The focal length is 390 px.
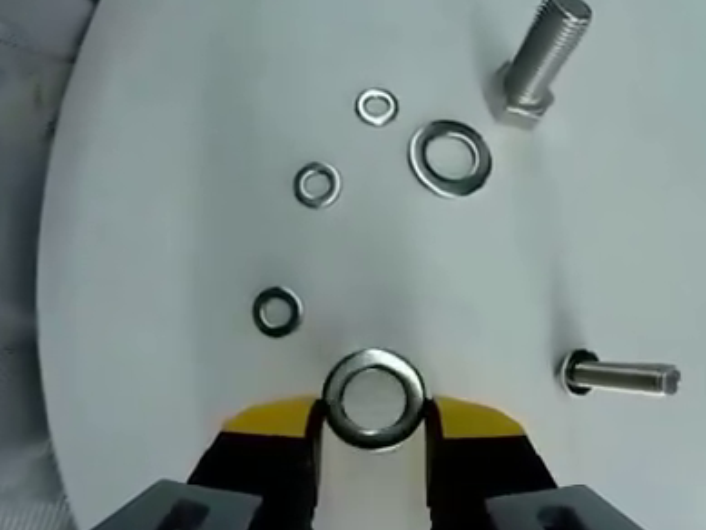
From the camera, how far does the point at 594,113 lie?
0.157m

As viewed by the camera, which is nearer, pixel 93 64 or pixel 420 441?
pixel 420 441

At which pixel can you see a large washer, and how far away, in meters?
(376, 363), 0.131 meters

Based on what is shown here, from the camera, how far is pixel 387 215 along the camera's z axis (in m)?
0.148

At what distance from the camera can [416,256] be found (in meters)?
0.145

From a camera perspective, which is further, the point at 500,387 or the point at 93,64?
the point at 93,64

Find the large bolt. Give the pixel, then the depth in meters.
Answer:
[541, 51], 0.115 meters

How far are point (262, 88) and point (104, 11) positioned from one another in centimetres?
15.8

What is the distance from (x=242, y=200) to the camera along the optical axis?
0.494 feet

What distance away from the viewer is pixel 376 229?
147 mm

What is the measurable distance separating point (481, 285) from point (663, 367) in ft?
0.250

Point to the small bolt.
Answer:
(623, 374)

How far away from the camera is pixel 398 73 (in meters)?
0.161

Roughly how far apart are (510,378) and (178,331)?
130 mm

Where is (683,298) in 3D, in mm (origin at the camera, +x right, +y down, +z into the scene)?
(163, 21, 138)

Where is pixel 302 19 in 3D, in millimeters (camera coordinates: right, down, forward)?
(-27, -127, 169)

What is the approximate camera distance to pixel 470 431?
8.5 cm

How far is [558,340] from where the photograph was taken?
13.7cm

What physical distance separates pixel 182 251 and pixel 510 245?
133 millimetres
